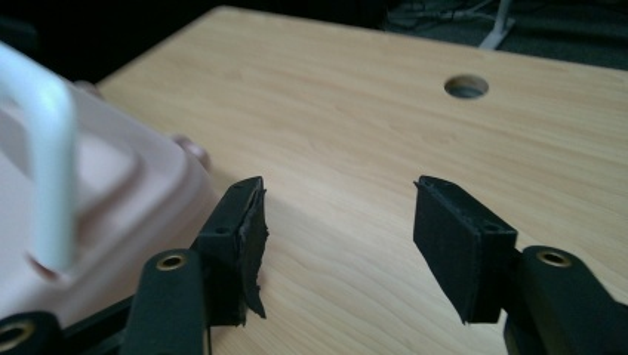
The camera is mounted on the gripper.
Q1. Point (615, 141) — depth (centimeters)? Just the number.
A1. 29.8

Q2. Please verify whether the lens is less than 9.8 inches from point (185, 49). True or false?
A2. false

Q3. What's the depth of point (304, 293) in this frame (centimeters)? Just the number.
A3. 26.1

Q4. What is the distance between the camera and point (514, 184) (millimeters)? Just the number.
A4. 289

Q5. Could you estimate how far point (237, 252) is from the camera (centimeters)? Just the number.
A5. 7.0

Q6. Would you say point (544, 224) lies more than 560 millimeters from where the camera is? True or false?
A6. false

